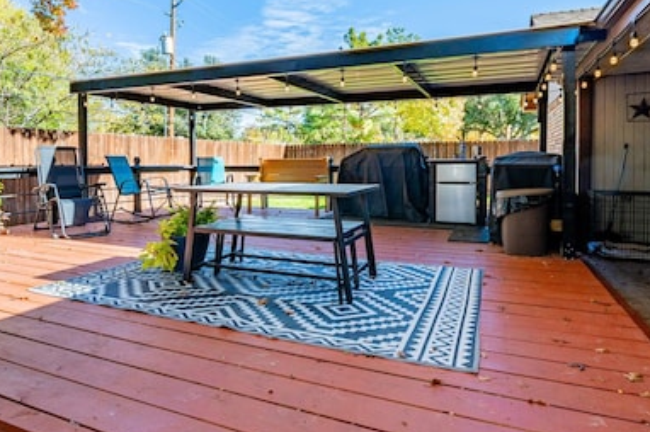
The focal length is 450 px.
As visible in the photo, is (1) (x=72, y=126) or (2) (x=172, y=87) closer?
(2) (x=172, y=87)

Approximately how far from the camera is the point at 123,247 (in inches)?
181

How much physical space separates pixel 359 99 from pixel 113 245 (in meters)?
5.22

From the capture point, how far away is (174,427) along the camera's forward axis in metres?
1.47

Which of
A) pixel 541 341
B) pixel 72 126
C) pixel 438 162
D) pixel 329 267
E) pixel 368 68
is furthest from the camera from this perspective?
pixel 72 126

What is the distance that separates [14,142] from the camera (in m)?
6.48

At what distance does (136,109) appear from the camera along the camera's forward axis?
63.9 ft

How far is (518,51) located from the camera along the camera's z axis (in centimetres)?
486

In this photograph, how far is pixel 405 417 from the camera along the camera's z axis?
1.61 metres

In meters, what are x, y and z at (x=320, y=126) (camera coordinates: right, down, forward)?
(-0.25, -3.75, 18.39)

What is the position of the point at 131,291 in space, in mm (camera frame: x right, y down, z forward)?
(-1312, 501, 2970)

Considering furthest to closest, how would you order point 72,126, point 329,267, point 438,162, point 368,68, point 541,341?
point 72,126 > point 438,162 > point 368,68 > point 329,267 > point 541,341

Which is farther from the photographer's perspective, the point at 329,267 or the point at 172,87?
the point at 172,87

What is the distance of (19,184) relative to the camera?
6.29 metres

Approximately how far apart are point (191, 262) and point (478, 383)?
80.3 inches

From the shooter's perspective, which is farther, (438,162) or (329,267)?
(438,162)

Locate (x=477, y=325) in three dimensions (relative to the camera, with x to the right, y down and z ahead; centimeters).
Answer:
(79, 57, 256)

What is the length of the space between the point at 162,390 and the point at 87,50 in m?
17.2

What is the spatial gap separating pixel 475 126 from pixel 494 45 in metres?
16.0

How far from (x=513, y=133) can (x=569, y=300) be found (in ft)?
63.2

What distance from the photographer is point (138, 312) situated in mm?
2584

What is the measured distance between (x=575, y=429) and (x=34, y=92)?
16.7 meters

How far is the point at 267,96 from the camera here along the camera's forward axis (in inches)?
309
